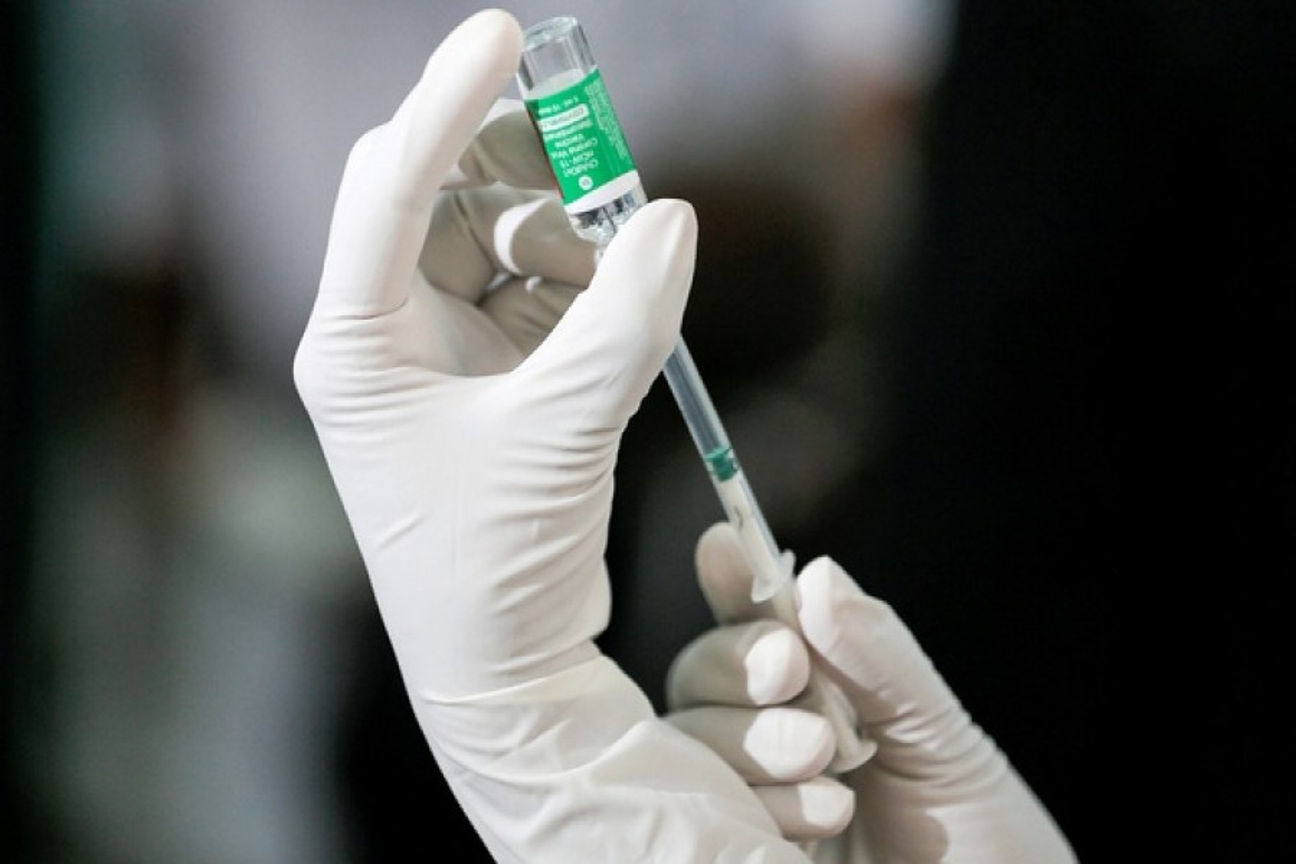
Which has the lower depth value, the spot at x=229, y=552 or the green vial label at pixel x=585, y=143?
The green vial label at pixel x=585, y=143
Which has the lower depth value, the spot at x=630, y=95 or the small glass vial at pixel x=578, y=128?
The small glass vial at pixel x=578, y=128
Which has the lower depth value, the spot at x=1098, y=58 or the spot at x=524, y=628?
The spot at x=524, y=628
